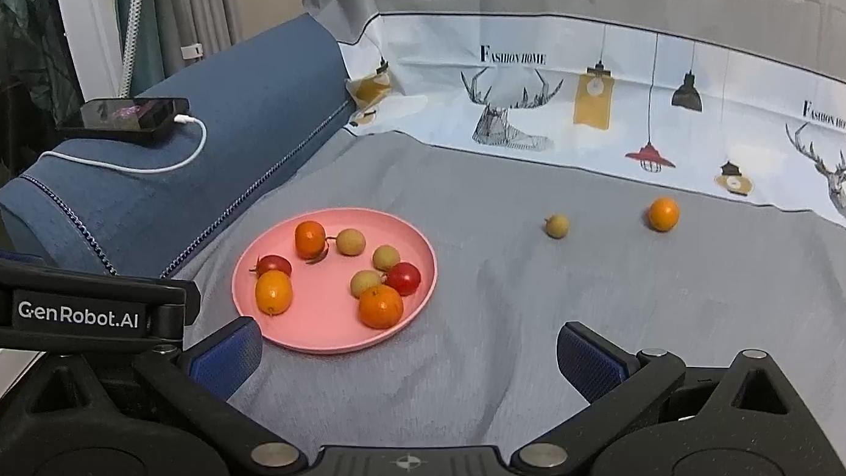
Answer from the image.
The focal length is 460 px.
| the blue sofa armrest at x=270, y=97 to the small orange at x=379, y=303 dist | 32.5 cm |
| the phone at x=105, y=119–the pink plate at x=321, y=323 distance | 31.9 cm |
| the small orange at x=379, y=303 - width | 3.9 cm |
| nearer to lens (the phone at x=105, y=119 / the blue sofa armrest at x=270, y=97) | the phone |
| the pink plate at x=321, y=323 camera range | 39.9 cm |
